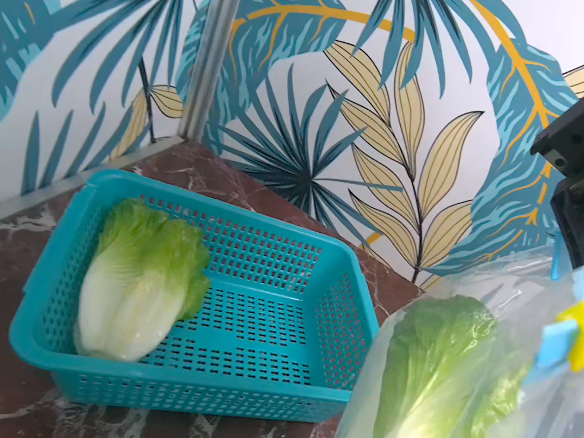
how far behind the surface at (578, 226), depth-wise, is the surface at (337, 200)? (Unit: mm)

656

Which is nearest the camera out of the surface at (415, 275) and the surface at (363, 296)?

surface at (363, 296)

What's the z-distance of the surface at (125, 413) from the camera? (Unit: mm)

415

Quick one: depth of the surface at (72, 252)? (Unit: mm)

429

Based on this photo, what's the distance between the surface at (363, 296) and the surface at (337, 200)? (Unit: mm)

360

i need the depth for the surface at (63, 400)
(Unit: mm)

406

